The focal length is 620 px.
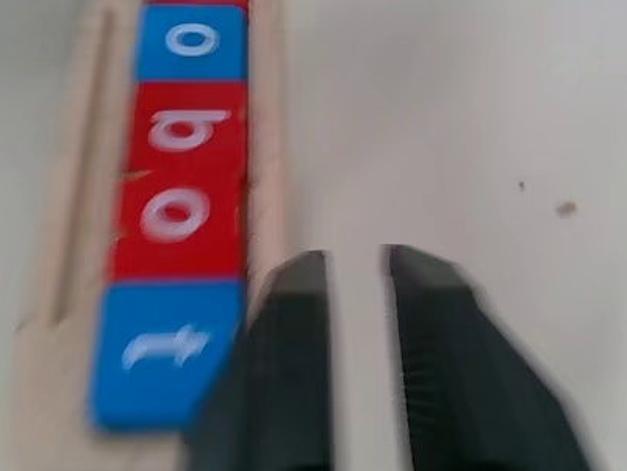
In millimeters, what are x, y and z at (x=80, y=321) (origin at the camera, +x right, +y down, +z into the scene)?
(-49, 18, 130)

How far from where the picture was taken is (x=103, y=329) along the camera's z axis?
118mm

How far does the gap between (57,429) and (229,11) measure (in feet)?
0.371

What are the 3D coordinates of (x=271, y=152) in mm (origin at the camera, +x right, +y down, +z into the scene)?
(-10, -20, 152)

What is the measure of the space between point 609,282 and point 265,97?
107mm

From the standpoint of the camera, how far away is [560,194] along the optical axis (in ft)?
0.600

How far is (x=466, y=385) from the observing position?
67 millimetres

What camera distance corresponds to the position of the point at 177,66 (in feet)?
0.510

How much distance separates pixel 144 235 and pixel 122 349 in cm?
2.5

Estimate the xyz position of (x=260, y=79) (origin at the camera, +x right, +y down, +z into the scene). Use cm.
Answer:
(-1.4, -4.2, 16.4)

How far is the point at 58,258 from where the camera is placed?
0.137 metres

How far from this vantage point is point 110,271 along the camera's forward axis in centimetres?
12.5

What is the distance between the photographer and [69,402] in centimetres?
12.2

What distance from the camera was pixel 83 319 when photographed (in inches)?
5.13

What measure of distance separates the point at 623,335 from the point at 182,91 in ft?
0.425

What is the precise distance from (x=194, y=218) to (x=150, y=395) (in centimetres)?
3.8

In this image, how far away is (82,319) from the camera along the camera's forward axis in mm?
130
